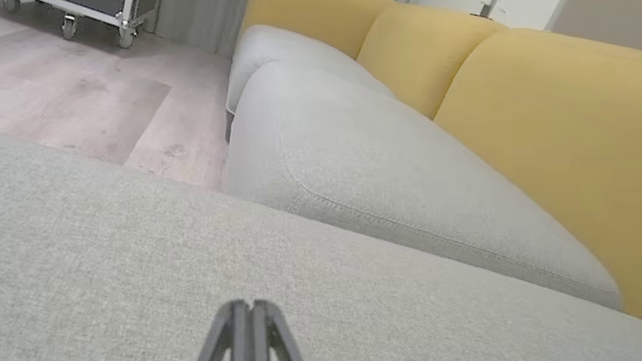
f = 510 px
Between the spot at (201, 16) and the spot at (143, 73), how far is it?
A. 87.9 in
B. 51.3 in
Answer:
B
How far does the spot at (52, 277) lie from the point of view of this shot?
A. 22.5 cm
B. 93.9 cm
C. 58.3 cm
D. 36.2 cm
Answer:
A
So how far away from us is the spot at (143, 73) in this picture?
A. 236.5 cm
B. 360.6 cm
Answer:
A
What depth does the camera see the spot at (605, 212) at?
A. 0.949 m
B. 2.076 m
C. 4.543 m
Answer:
A
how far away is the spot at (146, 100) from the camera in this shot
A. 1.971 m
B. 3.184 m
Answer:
A
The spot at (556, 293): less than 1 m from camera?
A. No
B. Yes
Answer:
B
